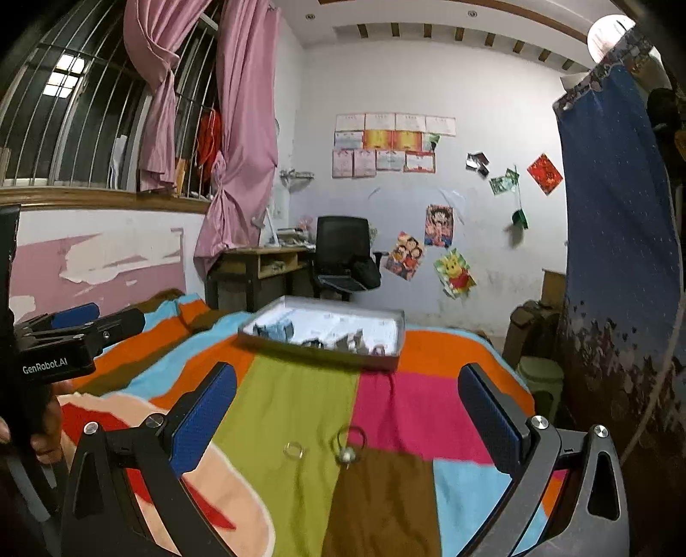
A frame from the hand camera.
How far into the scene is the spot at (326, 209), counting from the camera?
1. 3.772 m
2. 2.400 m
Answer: 2.
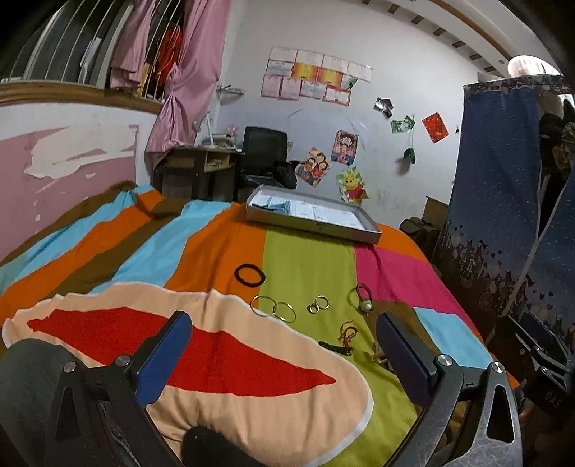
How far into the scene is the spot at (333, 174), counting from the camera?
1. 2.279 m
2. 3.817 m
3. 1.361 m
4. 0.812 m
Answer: 1.
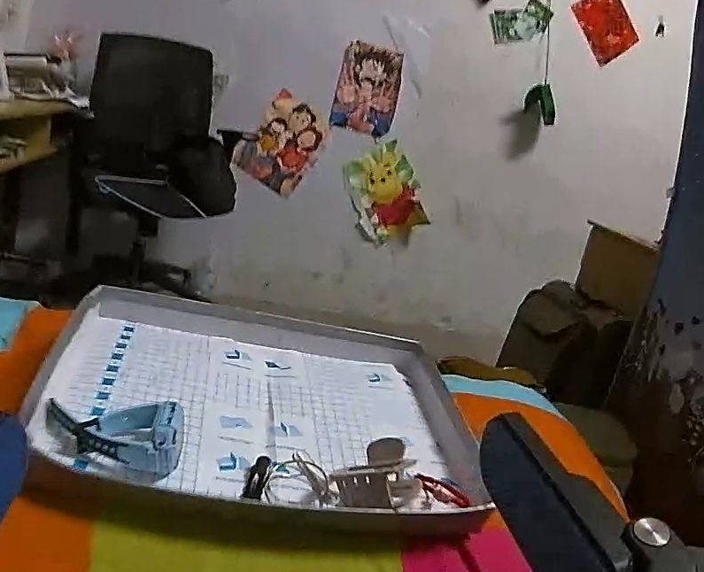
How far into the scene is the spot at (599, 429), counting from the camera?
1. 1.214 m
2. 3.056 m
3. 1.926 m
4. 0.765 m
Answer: 1.
